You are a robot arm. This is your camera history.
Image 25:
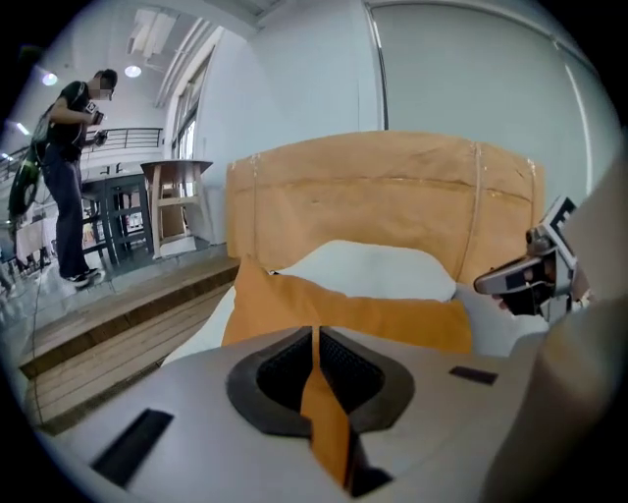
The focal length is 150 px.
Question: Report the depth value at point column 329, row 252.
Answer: 40.1 cm.

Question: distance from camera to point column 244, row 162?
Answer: 94.7 cm.

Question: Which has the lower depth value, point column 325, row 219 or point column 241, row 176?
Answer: Point column 325, row 219.

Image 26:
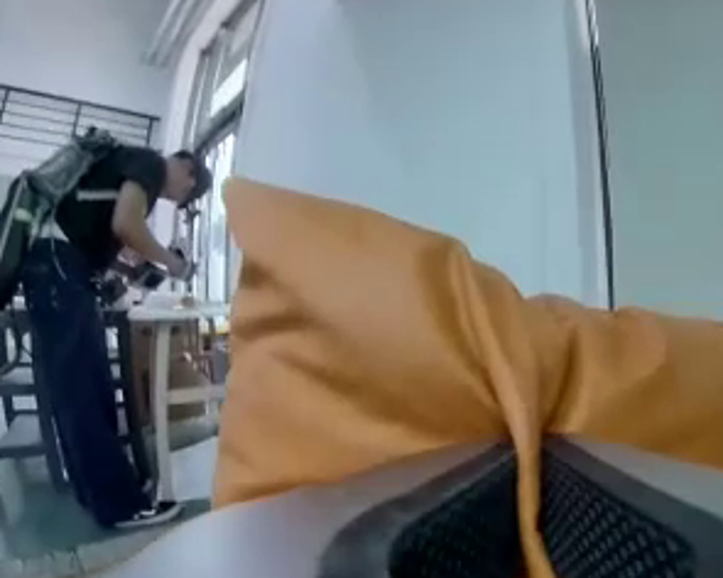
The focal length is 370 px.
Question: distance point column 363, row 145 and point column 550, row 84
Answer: 84.8 cm.

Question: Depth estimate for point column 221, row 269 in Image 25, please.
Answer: 98.1 cm.

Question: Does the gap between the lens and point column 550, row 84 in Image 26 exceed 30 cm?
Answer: Yes.

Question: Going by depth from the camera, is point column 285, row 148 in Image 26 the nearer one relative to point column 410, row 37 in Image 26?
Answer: No.

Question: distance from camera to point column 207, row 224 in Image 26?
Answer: 446.6 cm.

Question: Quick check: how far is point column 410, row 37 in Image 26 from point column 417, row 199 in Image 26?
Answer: 69.6 cm.

